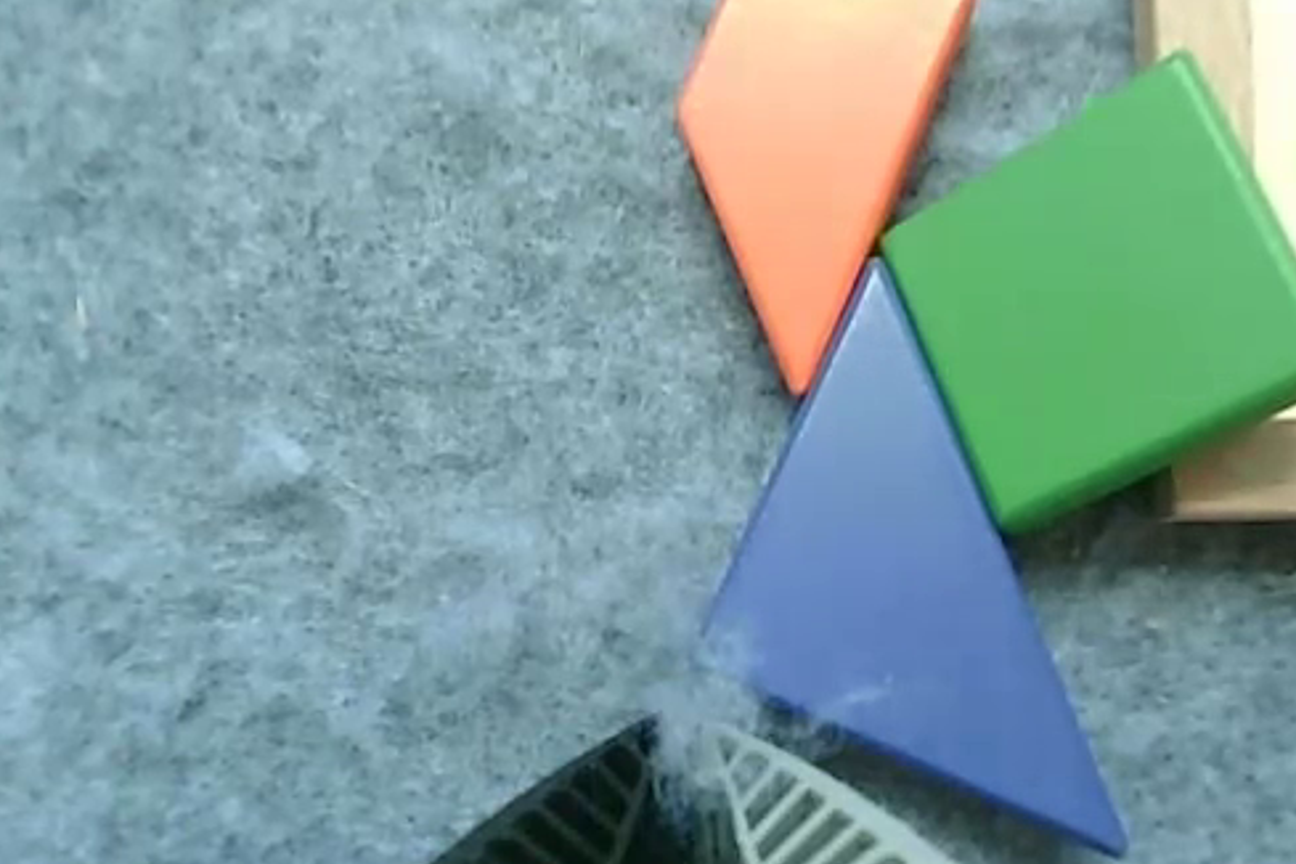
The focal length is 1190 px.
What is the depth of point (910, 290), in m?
0.12
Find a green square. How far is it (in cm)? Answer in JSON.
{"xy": [1114, 287], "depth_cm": 11.6}
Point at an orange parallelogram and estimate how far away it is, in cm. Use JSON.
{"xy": [828, 102], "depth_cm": 12.6}
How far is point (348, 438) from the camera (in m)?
0.14
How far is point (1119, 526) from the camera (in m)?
0.13
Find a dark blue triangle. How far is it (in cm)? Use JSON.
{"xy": [902, 592], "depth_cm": 12.0}
